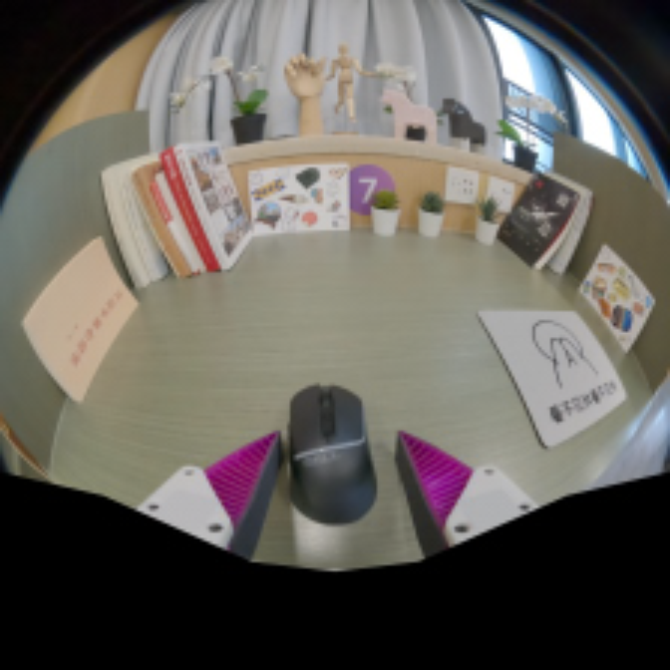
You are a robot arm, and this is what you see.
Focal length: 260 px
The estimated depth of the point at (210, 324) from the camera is 30.7 cm.
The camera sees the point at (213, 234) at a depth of 36.4 cm.
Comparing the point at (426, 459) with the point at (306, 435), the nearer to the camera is the point at (426, 459).
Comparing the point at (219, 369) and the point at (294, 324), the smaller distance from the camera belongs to the point at (219, 369).
